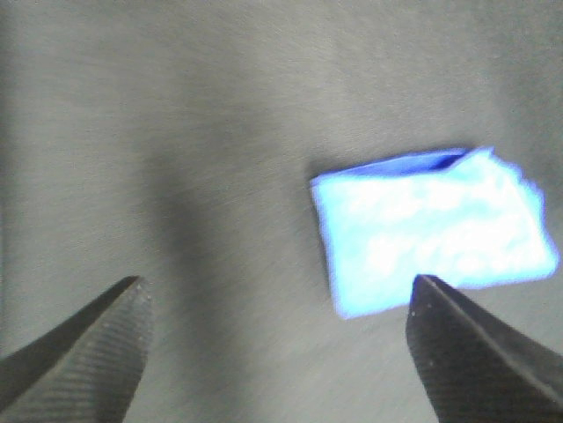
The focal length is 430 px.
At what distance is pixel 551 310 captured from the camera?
0.40 meters

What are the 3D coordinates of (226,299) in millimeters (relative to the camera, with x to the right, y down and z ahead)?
(-43, 87, 353)

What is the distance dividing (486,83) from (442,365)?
1.182 ft

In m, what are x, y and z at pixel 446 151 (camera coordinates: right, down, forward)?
(0.143, -0.035, 0.375)

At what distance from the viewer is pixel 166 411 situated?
13.48 inches

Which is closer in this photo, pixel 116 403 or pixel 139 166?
pixel 116 403

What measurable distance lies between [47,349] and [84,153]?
0.29 meters

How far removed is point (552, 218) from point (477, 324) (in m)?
0.38

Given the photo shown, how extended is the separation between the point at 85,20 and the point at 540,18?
403 mm

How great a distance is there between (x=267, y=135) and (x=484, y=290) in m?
0.24

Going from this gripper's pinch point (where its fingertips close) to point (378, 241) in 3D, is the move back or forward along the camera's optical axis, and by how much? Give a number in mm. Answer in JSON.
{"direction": "forward", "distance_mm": 212}

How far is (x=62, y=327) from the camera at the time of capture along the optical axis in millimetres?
89

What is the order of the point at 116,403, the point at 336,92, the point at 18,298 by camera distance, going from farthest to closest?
the point at 336,92 → the point at 18,298 → the point at 116,403

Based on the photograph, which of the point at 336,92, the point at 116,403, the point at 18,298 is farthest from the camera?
the point at 336,92

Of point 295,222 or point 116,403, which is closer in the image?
point 116,403

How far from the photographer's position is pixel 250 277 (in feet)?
1.17

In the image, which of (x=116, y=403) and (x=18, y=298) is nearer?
(x=116, y=403)

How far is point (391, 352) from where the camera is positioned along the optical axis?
37.4cm

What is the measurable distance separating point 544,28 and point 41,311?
0.50 meters

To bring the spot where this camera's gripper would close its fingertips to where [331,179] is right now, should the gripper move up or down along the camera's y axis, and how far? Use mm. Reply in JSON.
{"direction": "up", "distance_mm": 42}

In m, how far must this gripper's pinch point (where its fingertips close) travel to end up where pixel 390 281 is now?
0.23

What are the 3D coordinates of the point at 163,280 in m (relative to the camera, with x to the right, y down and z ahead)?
(-0.093, 0.070, 0.345)

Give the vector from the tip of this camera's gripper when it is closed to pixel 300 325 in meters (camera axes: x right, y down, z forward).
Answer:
(0.017, 0.079, 0.241)

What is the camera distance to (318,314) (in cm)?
36.5

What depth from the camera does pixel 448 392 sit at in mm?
99

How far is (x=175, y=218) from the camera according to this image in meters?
0.35

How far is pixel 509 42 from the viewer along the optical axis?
0.40 m
